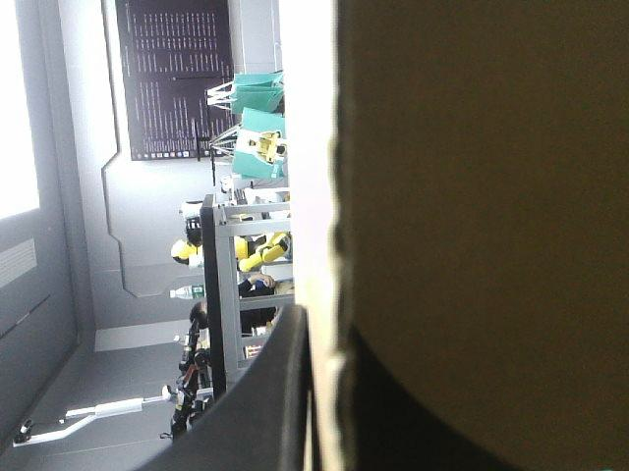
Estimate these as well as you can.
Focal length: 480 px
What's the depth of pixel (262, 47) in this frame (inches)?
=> Roughly 219.3 in
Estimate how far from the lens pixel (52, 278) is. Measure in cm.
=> Roughly 521.7 cm
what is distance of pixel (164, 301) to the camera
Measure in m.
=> Roughly 6.052 m
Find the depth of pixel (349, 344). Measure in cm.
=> Roughly 9.1 cm
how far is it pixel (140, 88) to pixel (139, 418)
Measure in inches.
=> Roughly 135.4 in
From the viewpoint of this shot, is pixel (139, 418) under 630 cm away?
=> Yes
